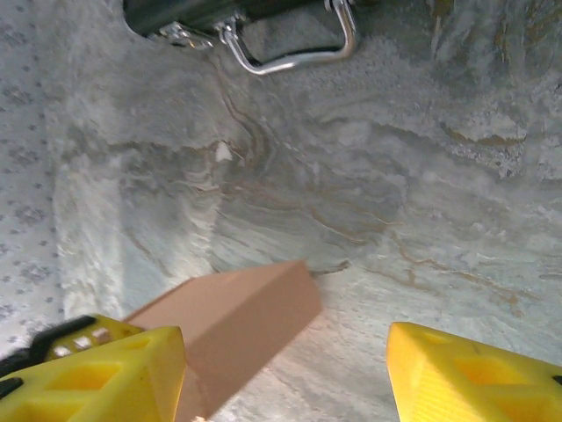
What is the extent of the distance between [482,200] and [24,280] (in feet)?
2.559

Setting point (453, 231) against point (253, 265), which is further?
point (253, 265)

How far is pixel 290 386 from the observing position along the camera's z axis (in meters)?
0.281

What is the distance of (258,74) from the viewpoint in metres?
0.264

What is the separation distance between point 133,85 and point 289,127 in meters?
0.257

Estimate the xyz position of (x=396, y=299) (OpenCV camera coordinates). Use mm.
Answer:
(71, 55, 213)

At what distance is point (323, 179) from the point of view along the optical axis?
242mm

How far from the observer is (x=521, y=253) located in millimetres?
168

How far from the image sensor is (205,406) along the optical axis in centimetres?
17.0

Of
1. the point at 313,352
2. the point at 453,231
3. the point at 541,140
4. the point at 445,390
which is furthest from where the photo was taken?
the point at 313,352

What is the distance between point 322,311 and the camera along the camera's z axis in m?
0.251

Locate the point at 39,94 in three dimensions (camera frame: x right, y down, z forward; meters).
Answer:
(-0.490, -0.236, 0.684)

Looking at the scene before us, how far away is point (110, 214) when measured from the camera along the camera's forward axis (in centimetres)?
48.7

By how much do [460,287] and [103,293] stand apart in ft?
1.699

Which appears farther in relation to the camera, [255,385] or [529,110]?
[255,385]

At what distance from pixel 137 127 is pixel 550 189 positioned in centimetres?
40.6

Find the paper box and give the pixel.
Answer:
[241,321]

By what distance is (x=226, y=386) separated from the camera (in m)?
0.180
